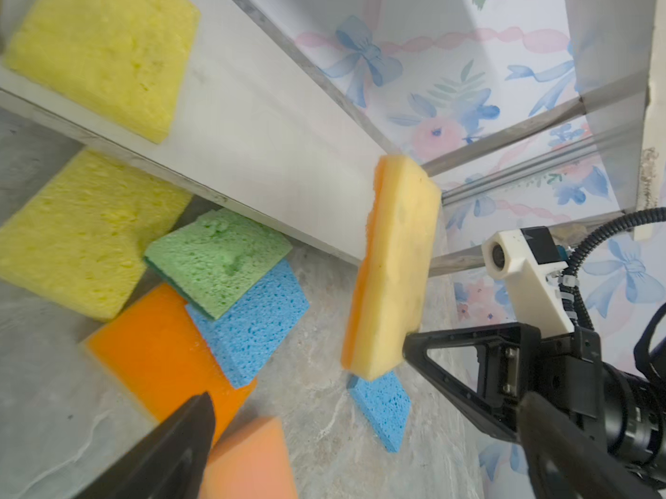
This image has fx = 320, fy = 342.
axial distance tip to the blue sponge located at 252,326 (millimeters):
154
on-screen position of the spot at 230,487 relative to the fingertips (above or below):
below
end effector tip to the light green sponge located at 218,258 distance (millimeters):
205
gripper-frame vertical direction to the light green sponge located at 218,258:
down
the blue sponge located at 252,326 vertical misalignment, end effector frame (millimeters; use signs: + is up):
-109
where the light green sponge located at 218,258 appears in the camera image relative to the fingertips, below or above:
above
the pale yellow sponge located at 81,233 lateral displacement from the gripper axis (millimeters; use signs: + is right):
-188
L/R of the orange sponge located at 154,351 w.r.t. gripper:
left
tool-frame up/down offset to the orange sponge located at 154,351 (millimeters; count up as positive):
-85
